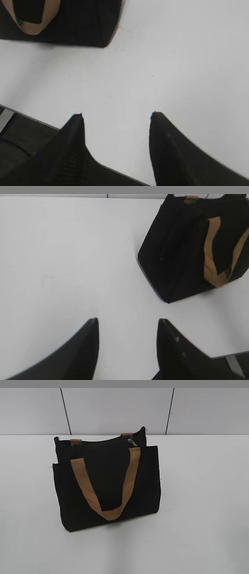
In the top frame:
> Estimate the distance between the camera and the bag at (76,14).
0.375 m
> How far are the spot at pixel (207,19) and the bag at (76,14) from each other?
0.240 m
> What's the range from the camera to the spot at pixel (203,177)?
0.068 m
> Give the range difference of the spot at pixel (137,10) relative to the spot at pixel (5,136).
-0.715 m
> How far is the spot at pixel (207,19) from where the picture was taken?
0.427 m
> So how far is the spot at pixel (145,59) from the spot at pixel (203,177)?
0.344 m
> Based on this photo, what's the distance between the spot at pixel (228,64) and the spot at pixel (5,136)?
1.142 m
